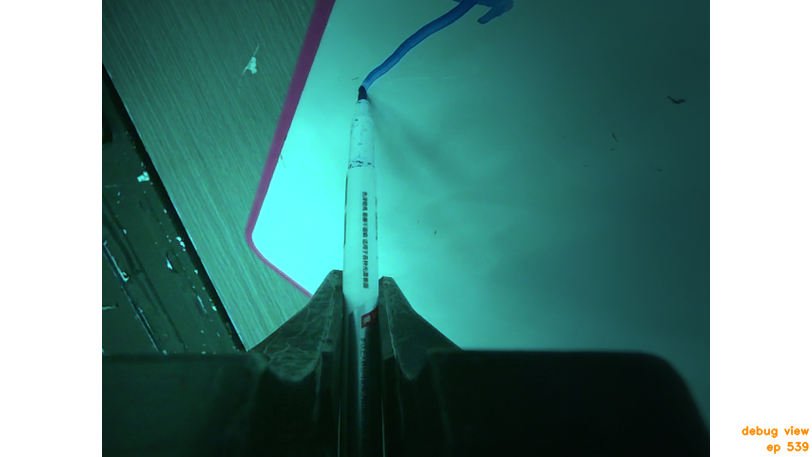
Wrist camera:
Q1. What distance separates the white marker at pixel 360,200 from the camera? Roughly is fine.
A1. around 12 cm

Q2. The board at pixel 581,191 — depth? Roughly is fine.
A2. around 14 cm

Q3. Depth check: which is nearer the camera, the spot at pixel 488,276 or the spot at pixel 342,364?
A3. the spot at pixel 342,364

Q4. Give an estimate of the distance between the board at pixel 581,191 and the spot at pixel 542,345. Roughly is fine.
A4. around 10 cm

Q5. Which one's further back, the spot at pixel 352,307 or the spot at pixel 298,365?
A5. the spot at pixel 352,307

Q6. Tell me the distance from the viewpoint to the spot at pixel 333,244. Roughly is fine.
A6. around 24 cm

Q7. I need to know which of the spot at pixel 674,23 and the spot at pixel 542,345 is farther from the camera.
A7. the spot at pixel 542,345

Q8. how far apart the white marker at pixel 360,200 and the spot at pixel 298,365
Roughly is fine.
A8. around 6 cm

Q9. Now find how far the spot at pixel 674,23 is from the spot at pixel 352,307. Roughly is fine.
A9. around 10 cm

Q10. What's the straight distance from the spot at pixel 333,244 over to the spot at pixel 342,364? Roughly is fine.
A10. around 15 cm

